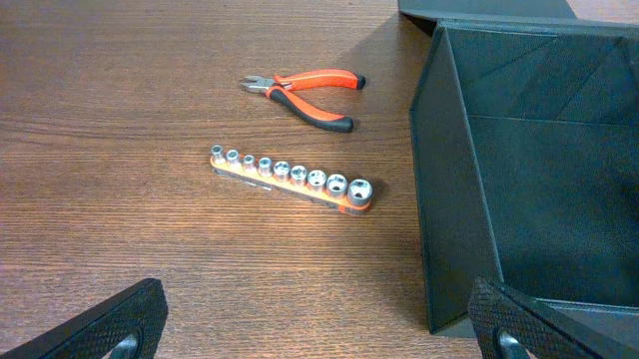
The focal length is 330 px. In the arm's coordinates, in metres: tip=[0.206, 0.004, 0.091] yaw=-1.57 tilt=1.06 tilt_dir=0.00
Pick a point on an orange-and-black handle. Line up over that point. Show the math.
Orange-and-black handle: at (324, 120)
Going straight down, the gripper lands at: (316, 345)
Gap right in the picture ≈ 0.004 m
Gap up in the picture ≈ 0.163 m
Picture right, in the arm's axes = (cos(yaw), sin(yaw)) = (cos(-1.57), sin(-1.57)) = (0.001, -1.000)
Picture up, in the arm's axes = (-sin(yaw), cos(yaw)) = (1.000, 0.001)
Move = gap right × picture right + gap up × picture up = 0.004 × (0.001, -1.000) + 0.163 × (1.000, 0.001) = (0.163, -0.004) m
Target = tip + move = (0.206, 0.004) + (0.163, -0.004) = (0.369, 0.000) m
Length of the move = √(0.163² + (-0.004)²) = 0.163 m
Lined up before the move (within 0.02 m)? 0.163 ≥ 0.02, so no
